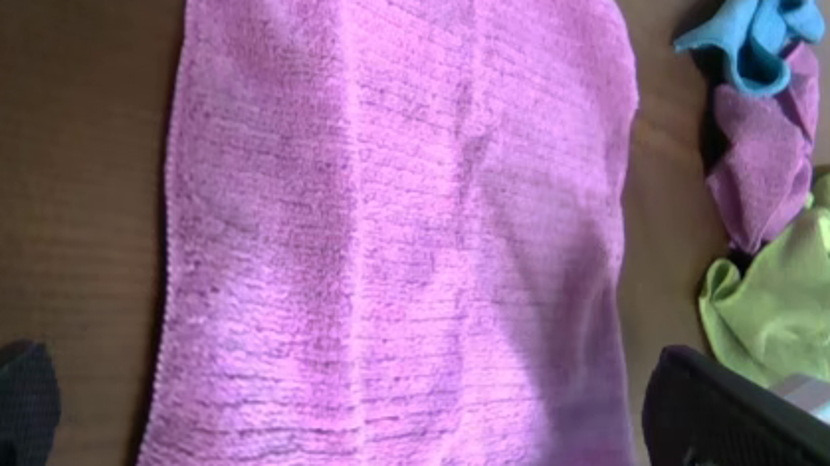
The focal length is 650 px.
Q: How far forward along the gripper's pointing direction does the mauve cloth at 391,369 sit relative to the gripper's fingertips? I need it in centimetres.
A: About 12.3 cm
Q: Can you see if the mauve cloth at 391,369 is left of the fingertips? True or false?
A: False
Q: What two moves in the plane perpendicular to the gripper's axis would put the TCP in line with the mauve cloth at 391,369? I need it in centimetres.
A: Right 1.9 cm, then down 12.1 cm
